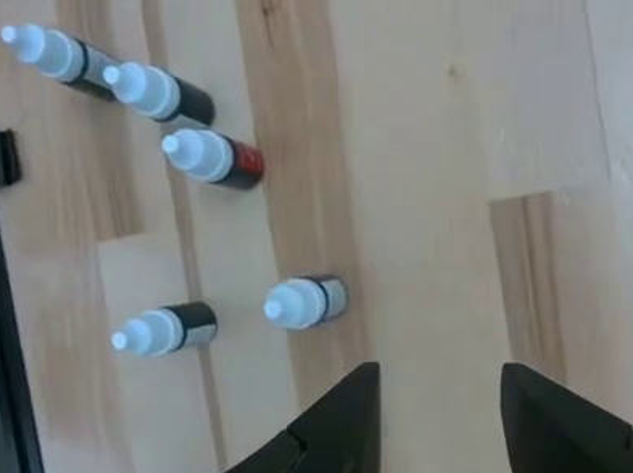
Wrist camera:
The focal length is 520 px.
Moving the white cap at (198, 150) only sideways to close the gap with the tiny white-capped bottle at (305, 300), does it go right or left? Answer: Right
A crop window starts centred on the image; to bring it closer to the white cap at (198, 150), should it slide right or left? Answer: Left
